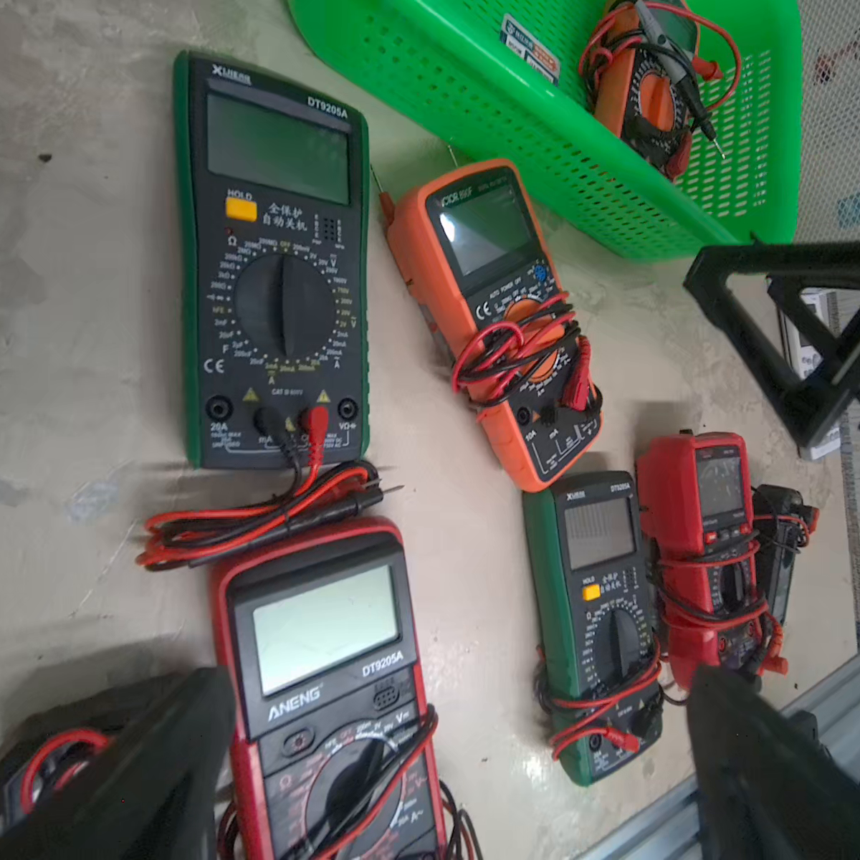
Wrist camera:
[request] how far left or right do the fingers have to go to be in line with the red multimeter at [327, 669]
[reply] Probably 5.8 cm to the left.
[request] left or right of the gripper, the dark green multimeter at [274, 261]?
[reply] From what I can see, left.
[request] How far does the hand need to go straight ahead to be even with the red multimeter at [327, 669]?
[reply] About 7.6 cm.
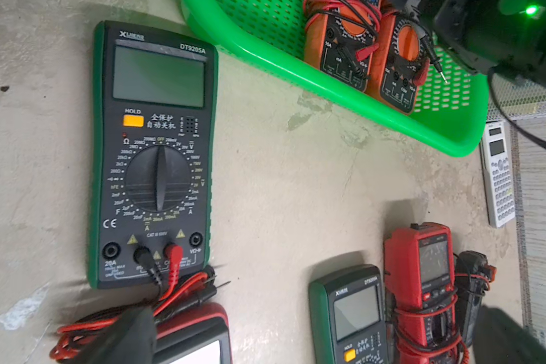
[request] how far left or right do the fingers have to go to be in line with the dark green multimeter
[reply] Probably 11.3 cm to the left.
[request] How far does the hand need to go straight ahead to be even with the dark green multimeter?
[reply] About 14.1 cm.
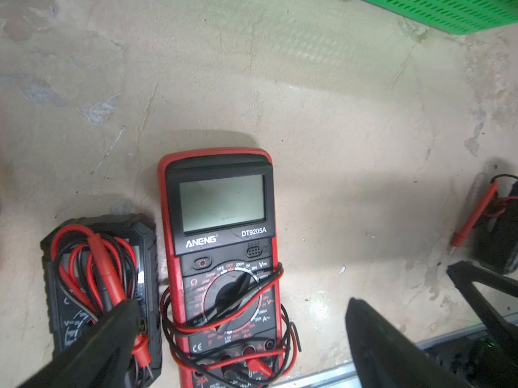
[request] how far left or right do the fingers have to go to be in line with the red multimeter at [221, 250]
[reply] Probably 1.6 cm to the left.
[request] How far does the hand need to go straight ahead to be even with the smaller black multimeter at [100, 285]?
[reply] About 3.0 cm.
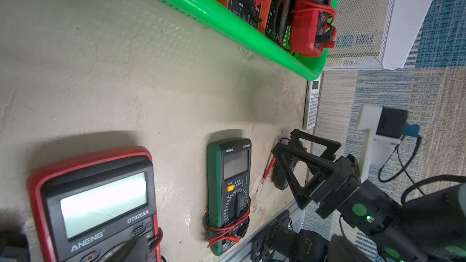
[request] how far left or right do the fingers have to go to be in line with the red multimeter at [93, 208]
[reply] Probably 11.6 cm to the left.
[request] How far does the hand need to go straight ahead to be even with the red multimeter?
[reply] About 5.0 cm.
